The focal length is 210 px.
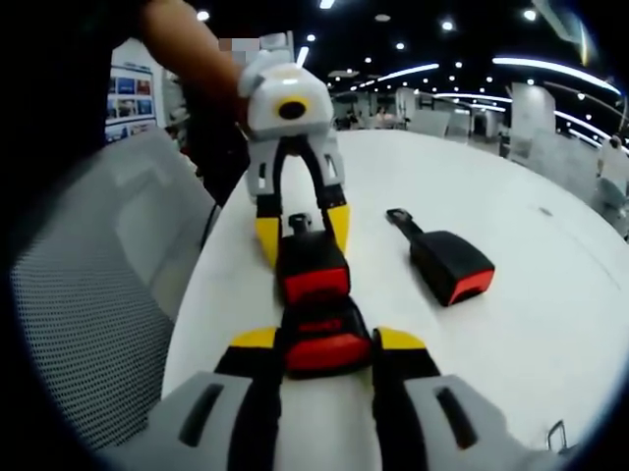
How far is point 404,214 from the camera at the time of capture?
242 mm

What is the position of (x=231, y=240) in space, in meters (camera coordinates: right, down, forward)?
(-0.108, 0.000, 0.237)

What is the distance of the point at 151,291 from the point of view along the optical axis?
0.478 feet

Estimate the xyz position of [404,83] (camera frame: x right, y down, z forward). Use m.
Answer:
(2.252, -4.199, 4.030)

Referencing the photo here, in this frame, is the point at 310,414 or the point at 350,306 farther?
the point at 350,306

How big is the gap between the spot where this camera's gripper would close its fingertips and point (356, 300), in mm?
39

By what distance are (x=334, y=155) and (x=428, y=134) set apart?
4.544 feet

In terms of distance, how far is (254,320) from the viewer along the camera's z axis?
0.141 m

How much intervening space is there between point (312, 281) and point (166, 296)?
155 mm

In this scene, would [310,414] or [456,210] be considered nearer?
[310,414]

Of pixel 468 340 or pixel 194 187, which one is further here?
pixel 194 187

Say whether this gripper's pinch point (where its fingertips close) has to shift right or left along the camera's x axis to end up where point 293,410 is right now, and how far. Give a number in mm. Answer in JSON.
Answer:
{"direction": "left", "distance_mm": 19}

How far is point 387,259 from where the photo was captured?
0.614ft

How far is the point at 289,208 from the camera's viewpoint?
11.67 inches

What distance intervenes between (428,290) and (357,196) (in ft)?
0.661

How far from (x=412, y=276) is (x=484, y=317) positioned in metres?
0.075

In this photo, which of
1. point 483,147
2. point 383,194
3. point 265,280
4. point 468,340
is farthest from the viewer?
point 483,147

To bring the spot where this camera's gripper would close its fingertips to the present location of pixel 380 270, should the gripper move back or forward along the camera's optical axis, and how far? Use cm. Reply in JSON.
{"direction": "forward", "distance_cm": 5.1}

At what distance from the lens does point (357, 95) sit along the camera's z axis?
15.269 feet

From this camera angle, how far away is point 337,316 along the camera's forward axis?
0.112 m

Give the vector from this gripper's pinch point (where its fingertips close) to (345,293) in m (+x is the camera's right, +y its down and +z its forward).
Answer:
(0.013, -0.026, 0.011)

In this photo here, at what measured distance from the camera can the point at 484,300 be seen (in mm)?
130

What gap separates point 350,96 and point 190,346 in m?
6.211

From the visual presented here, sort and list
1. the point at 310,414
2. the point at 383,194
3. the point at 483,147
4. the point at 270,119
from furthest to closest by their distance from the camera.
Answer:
1. the point at 483,147
2. the point at 383,194
3. the point at 270,119
4. the point at 310,414

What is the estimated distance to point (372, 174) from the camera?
412 mm

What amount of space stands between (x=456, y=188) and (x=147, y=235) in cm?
48.9

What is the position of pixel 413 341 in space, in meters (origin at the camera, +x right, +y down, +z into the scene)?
(0.045, 0.050, 0.085)
